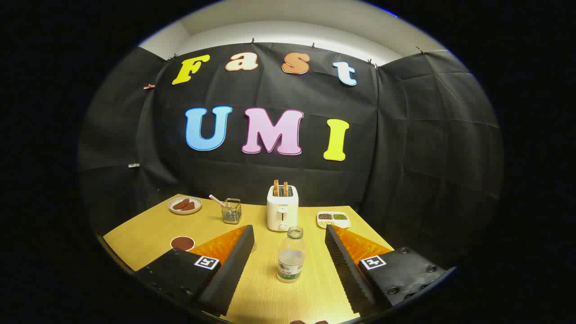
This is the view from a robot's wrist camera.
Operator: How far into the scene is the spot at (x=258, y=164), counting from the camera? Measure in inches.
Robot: 32.2 in
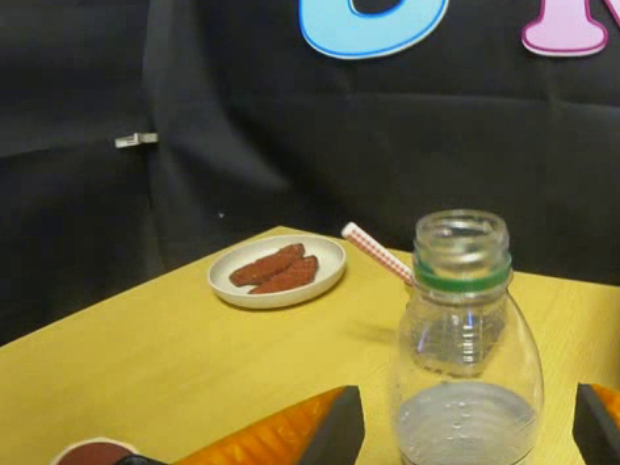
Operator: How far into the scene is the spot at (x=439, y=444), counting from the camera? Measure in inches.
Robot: 4.8 in
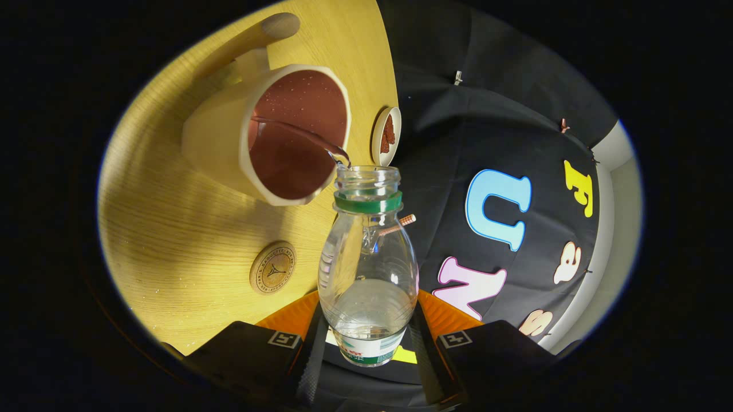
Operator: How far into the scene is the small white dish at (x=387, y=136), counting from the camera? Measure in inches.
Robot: 19.6 in
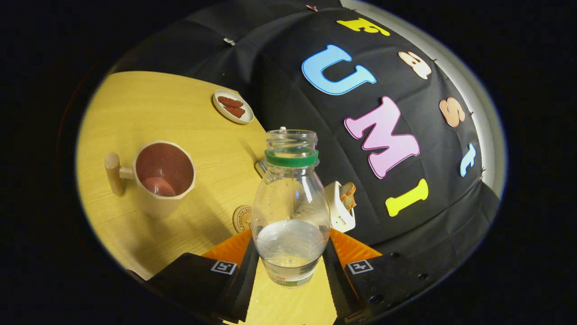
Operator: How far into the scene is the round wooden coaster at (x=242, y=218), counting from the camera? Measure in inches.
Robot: 11.2 in
